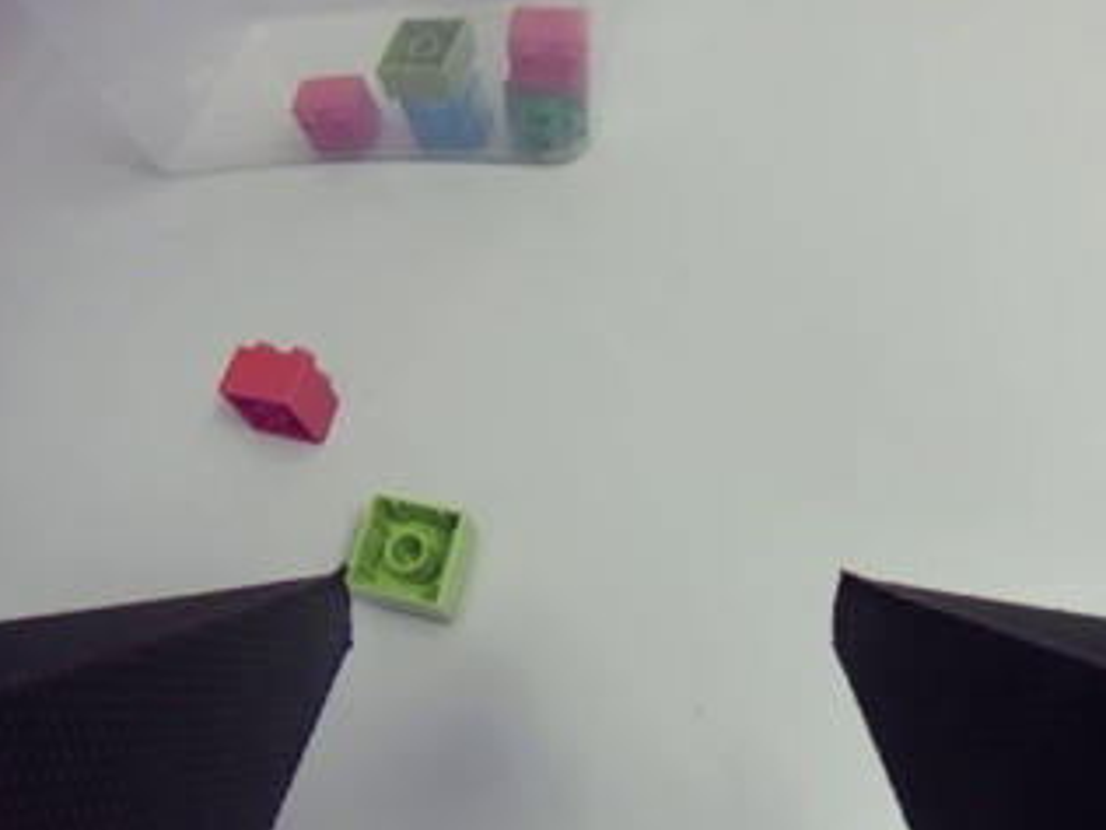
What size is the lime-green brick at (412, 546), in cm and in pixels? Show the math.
Actual size ≈ 3.4 cm
Edges: (396, 606), (424, 504)
Size in pixels = √((424 - 396)² + (606 - 504)²) = 106 px
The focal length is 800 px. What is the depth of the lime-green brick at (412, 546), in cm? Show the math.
Distance = focal length × actual size / size in pixels = 800 × 3.4 / 106 = 25.7 cm
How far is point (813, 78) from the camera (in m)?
0.351
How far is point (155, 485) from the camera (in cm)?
27.4
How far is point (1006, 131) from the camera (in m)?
0.328
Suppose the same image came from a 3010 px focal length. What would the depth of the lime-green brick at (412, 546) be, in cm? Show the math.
Distance = focal length × actual size / size in pixels = 3010 × 3.4 / 106 = 96.5 cm
